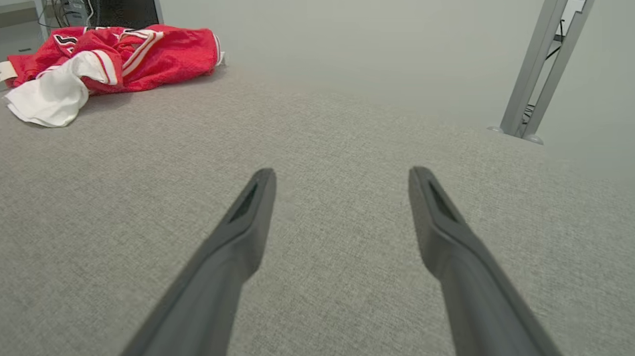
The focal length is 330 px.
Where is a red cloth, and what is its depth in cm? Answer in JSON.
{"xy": [160, 55], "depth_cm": 40.7}
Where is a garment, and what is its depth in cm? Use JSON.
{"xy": [104, 60], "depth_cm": 34.7}
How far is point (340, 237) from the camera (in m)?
0.217
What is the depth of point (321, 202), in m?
0.244
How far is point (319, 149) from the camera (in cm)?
30.5
